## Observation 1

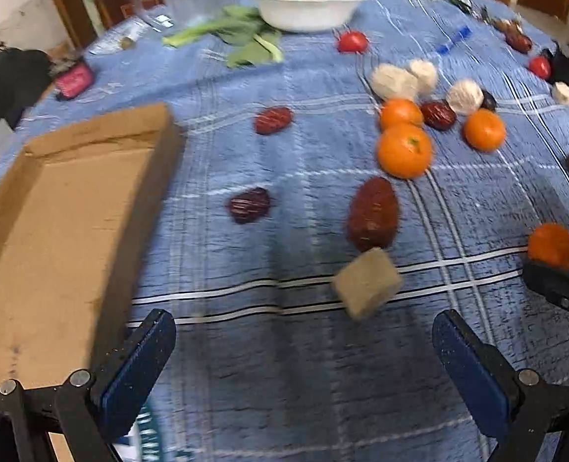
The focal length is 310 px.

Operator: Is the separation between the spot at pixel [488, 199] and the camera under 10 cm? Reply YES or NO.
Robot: NO
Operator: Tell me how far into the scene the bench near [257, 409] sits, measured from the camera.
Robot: Approx. 12.7 cm
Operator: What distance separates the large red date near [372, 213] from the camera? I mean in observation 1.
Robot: Approx. 15.0 cm
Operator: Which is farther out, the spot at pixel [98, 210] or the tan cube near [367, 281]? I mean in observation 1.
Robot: The spot at pixel [98, 210]
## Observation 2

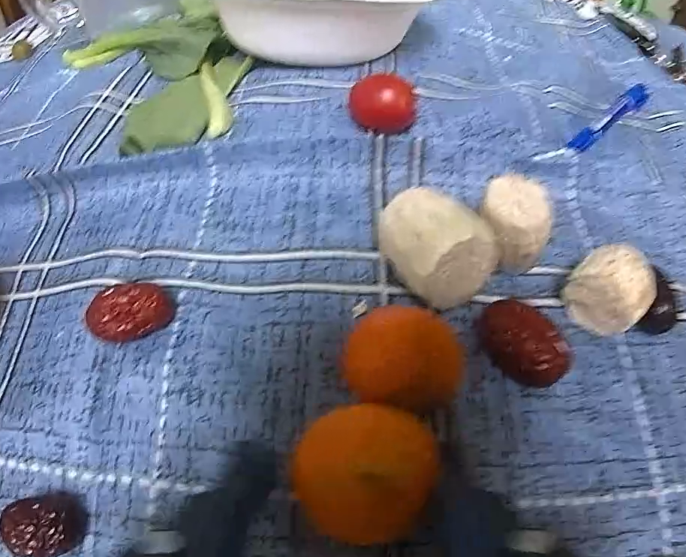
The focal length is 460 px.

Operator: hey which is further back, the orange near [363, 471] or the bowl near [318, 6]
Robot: The bowl
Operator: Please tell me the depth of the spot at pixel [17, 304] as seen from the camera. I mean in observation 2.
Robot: Approx. 15.6 cm
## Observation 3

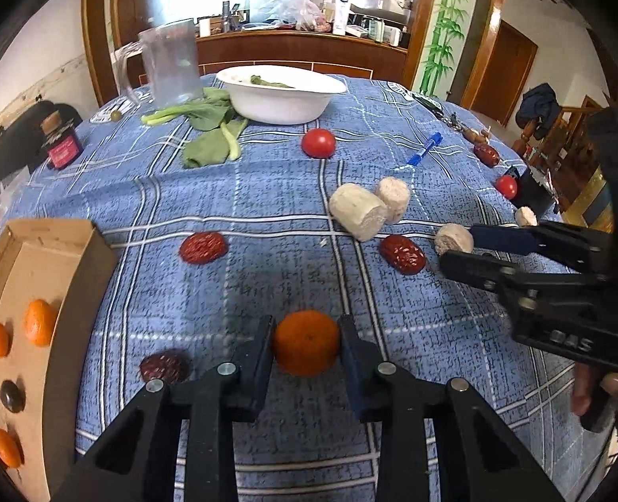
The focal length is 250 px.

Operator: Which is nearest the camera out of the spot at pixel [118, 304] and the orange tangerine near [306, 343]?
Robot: The orange tangerine near [306, 343]
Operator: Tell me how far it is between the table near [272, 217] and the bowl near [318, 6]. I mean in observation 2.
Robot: Approx. 11.6 cm
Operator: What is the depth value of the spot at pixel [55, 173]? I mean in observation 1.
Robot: Approx. 24.5 cm
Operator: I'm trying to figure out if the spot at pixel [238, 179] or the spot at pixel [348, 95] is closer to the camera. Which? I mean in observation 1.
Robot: The spot at pixel [238, 179]
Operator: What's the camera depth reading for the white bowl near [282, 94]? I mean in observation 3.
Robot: Approx. 20.1 cm
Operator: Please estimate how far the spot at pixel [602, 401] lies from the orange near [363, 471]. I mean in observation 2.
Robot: Approx. 8.7 cm
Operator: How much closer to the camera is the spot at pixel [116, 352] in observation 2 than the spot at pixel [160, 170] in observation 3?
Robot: 4.6 cm
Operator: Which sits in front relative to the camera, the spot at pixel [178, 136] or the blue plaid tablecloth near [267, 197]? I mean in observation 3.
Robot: The blue plaid tablecloth near [267, 197]
